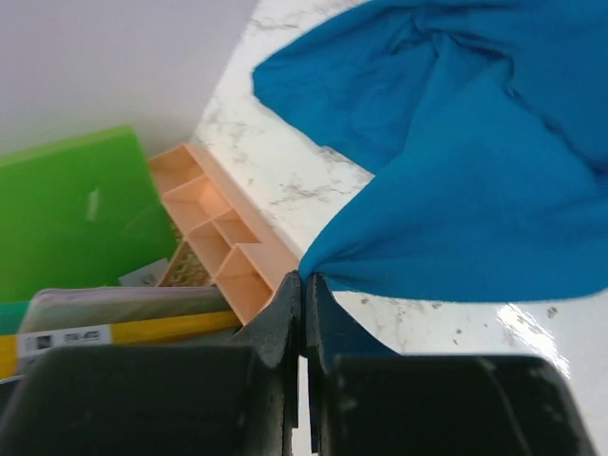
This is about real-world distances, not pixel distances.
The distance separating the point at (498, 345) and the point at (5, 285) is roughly 568 millimetres.
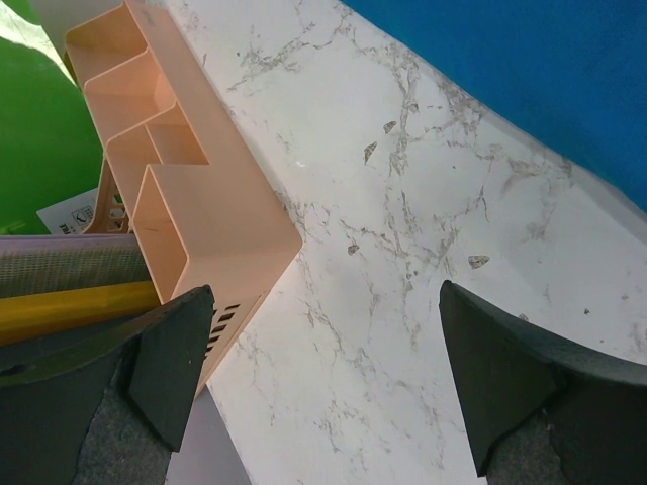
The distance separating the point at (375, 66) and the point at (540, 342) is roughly 189 millimetres.
